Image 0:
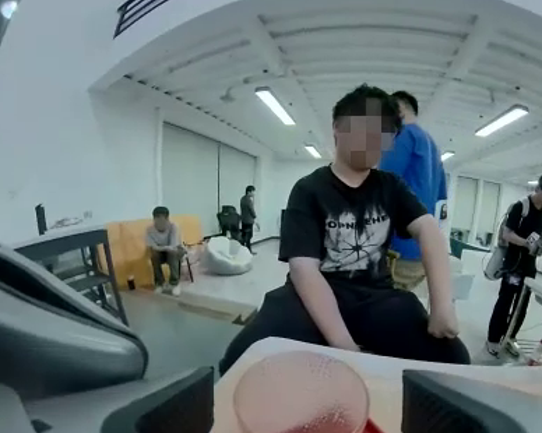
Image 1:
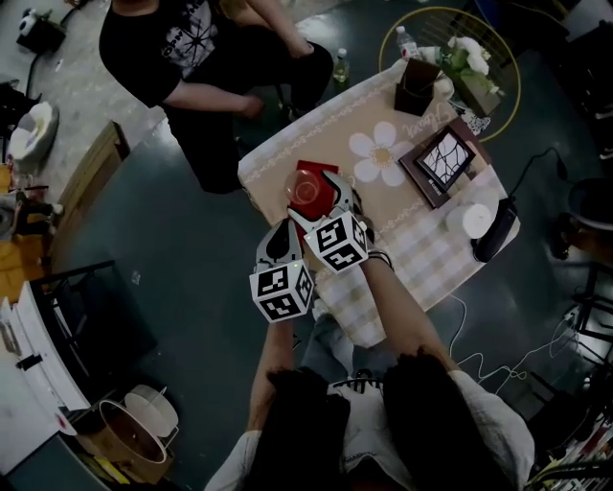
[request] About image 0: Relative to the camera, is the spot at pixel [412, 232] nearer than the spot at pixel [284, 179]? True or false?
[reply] true
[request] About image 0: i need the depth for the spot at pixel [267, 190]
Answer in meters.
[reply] Close to 5.35 m.
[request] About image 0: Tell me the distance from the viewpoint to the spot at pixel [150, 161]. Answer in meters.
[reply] It's about 2.89 m away.
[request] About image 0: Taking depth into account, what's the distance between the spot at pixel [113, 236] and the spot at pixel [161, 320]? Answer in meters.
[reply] ~1.32 m
